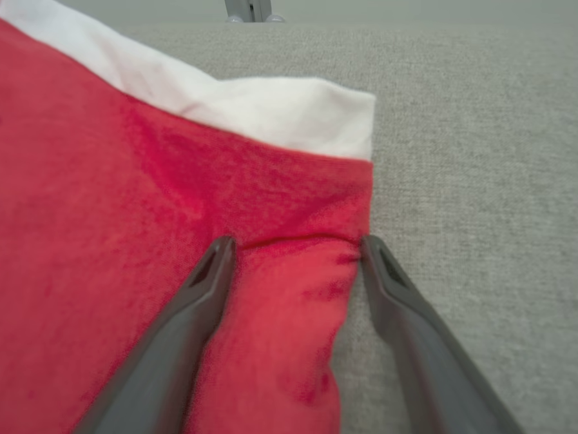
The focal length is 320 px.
1. So how far away from us is the spot at x=273, y=66 in this picture in millimeters?
Approx. 169 mm.
2. Is the spot at x=354, y=17 less than 1000 mm from the camera? (Y/N)
Y.
3. The spot at x=133, y=360 is how far from the camera in millimeters?
Approx. 65 mm.
4. Which is farther away in this picture, the spot at x=158, y=350 or the spot at x=395, y=247?
The spot at x=395, y=247.
5. Please identify which of the spot at x=525, y=272 and the spot at x=502, y=161 is nearest the camera.
The spot at x=525, y=272.
6. What is the Euclidean distance between the spot at x=525, y=272 and the spot at x=273, y=66 in millimeters?
Approx. 145 mm.
7. Give the 3D distance separating the spot at x=133, y=360 and the spot at x=502, y=161. Answer in millimeters.
Approx. 133 mm.
